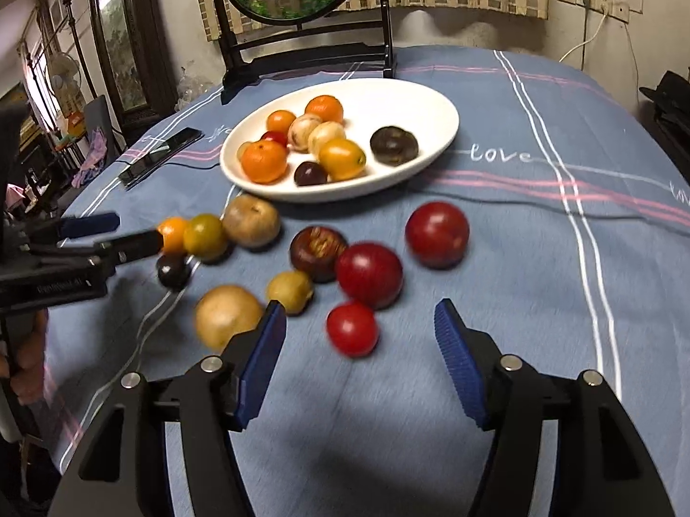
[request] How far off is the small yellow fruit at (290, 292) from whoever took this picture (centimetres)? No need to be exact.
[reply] ~17 cm
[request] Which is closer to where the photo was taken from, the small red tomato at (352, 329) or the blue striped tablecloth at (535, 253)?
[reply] The small red tomato
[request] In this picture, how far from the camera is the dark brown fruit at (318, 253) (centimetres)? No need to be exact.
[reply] ~19 cm
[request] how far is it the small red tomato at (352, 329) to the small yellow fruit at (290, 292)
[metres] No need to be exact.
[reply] ~0.05 m
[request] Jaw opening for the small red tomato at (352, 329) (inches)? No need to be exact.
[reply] ~1 in
